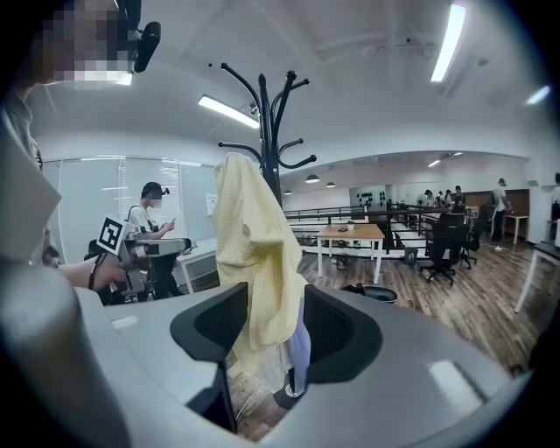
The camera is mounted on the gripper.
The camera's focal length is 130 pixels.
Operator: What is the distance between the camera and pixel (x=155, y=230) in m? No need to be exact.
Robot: I'd estimate 1.0 meters.
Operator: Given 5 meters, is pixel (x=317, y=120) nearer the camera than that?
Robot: yep
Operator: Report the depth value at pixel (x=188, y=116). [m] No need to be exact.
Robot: It's about 1.9 meters away.
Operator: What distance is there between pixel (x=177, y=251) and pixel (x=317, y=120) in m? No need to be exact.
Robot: 3.5 meters
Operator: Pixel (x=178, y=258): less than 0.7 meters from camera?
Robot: nope
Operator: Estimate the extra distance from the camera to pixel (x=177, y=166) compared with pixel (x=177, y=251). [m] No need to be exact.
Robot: By about 1.8 meters.
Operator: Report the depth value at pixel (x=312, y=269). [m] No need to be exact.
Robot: 2.4 meters.
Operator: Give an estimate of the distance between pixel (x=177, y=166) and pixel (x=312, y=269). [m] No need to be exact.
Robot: Around 3.2 meters, point to point.
